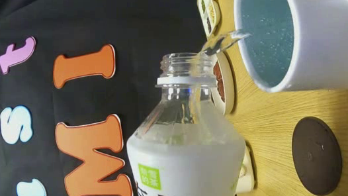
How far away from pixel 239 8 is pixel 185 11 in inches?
30.98

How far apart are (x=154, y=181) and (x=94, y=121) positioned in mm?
742

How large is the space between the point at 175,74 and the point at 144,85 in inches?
26.69

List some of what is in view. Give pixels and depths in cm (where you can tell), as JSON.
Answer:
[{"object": "white cup", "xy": [339, 39], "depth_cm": 6.3}, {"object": "thin clear stream", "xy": [223, 42]}, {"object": "dark round coaster", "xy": [317, 156], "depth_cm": 18.0}, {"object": "clear plastic bottle", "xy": [185, 191]}]

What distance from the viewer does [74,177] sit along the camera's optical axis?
0.733 m

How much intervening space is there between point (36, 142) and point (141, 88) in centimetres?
54.7

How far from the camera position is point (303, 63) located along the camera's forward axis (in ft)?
0.230

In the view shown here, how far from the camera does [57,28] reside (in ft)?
2.932

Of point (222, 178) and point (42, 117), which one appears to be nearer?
point (222, 178)

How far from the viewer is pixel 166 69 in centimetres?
10.5

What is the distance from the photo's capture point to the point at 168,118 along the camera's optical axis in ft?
0.316

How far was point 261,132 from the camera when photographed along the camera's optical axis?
355 millimetres

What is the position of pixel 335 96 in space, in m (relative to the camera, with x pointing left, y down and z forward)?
(-0.140, -0.007, 0.152)

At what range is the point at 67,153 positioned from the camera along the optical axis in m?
0.753

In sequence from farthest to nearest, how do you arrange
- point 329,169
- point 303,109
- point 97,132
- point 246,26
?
point 97,132 → point 303,109 → point 329,169 → point 246,26

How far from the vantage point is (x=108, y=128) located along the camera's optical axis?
29.41 inches

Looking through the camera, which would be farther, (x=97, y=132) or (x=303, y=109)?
(x=97, y=132)

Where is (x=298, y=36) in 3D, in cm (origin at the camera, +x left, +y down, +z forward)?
(-4.3, -2.6, 6.5)
